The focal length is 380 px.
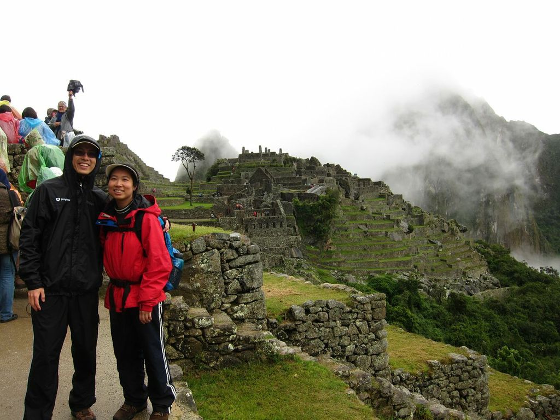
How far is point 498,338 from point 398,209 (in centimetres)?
2824

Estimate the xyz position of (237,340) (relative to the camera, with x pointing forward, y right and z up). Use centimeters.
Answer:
(511, -57, -175)

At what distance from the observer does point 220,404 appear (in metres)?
4.23

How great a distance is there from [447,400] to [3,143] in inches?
404

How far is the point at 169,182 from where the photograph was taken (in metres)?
43.7

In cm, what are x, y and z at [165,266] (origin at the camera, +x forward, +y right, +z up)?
(325, -98, -48)

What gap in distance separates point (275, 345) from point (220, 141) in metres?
74.4

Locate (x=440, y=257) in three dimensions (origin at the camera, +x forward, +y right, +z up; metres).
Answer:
(41.88, 17.61, -5.19)

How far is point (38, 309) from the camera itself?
302cm

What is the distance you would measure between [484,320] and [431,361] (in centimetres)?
2041

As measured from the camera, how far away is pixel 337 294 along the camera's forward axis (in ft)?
27.7

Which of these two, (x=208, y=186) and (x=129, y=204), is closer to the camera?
(x=129, y=204)

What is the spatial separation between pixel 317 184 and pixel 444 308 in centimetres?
2034

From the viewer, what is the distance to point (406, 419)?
5.77 m

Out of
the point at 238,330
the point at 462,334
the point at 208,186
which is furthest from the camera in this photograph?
the point at 208,186

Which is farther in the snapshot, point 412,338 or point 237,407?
point 412,338

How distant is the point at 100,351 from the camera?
468cm

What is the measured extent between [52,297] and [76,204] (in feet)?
2.61

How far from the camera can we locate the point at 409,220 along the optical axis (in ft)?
158

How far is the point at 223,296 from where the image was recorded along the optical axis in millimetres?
5902

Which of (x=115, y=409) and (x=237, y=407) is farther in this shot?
(x=237, y=407)

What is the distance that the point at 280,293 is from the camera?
834 centimetres

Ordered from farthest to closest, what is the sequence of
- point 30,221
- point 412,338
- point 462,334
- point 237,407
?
1. point 462,334
2. point 412,338
3. point 237,407
4. point 30,221
